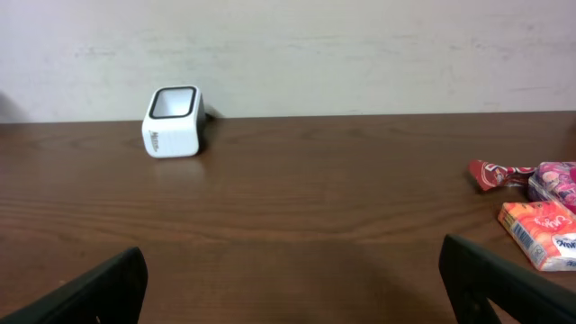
the small orange packet located at (538, 223) separation from fingertips:
13 inches
the red-brown packet located at (495, 175) separation from fingertips:
14 inches
